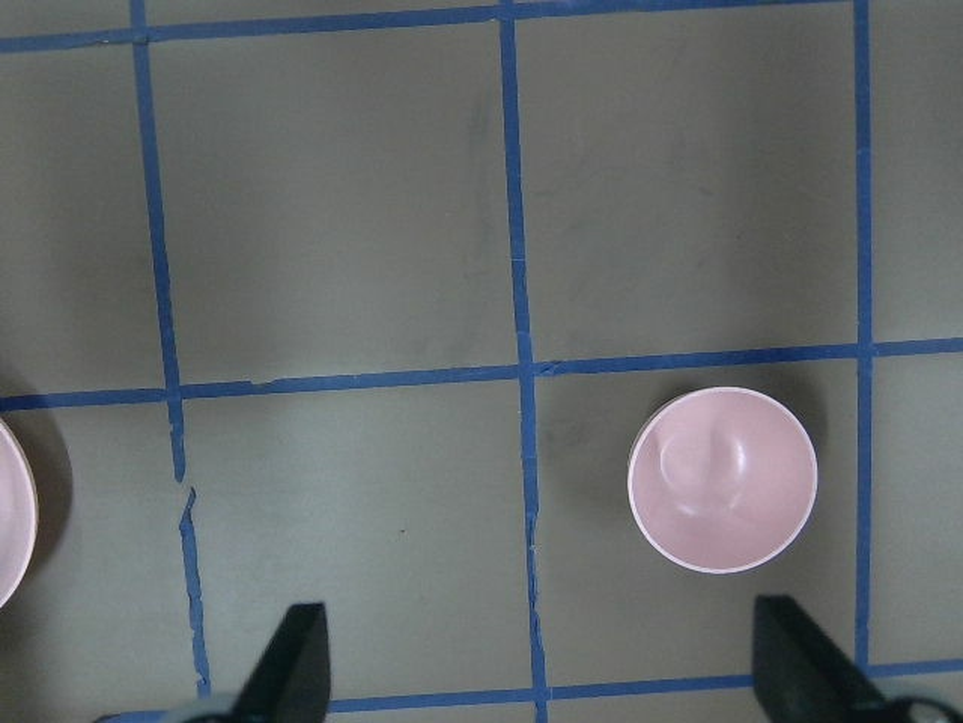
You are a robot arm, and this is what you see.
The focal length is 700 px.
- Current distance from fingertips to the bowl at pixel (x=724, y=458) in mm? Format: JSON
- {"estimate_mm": 360}
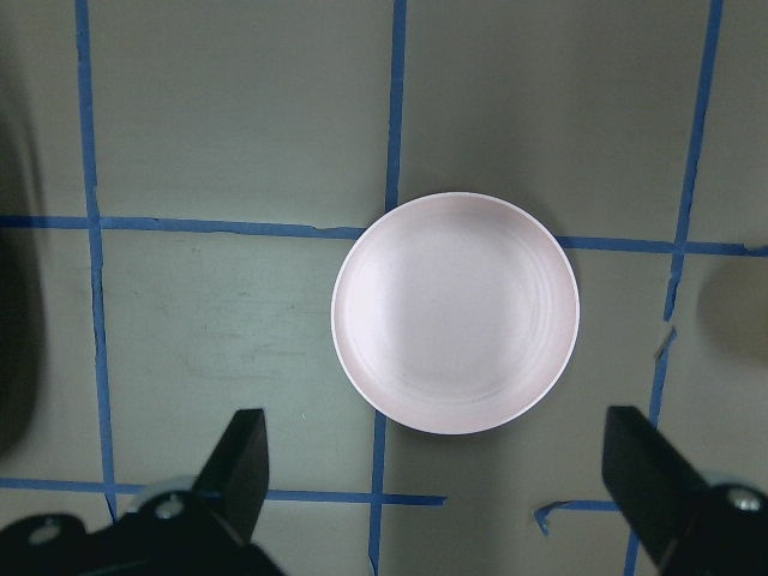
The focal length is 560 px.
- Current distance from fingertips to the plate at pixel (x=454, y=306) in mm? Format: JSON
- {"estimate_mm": 310}
